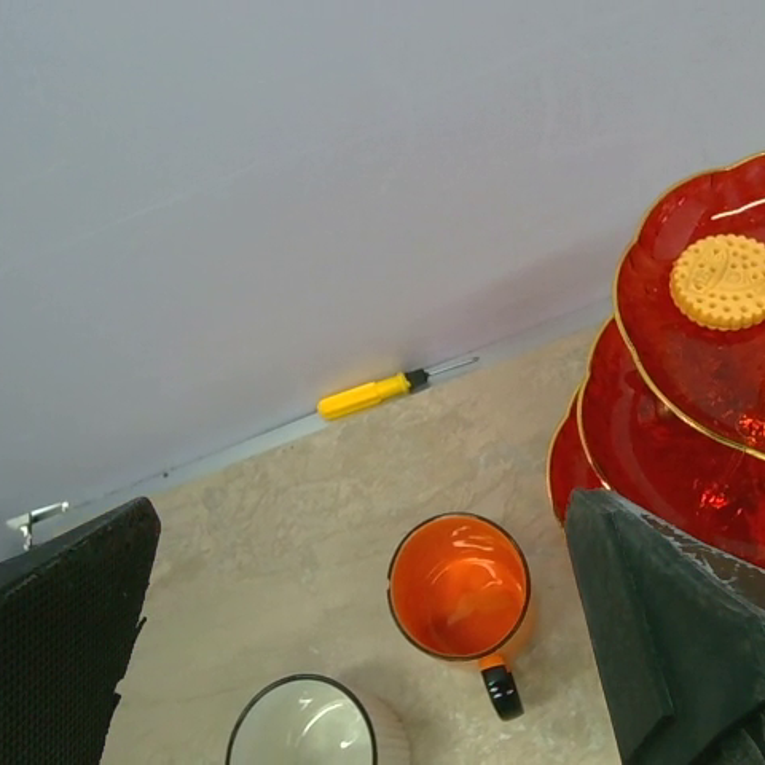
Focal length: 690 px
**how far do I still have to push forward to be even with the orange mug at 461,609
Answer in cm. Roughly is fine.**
13 cm in the pointing direction.

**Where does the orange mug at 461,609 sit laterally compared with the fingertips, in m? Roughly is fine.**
Close to 0.05 m right.

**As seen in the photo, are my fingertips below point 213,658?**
No.

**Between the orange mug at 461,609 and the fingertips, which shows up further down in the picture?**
The orange mug at 461,609 is further down in the picture.

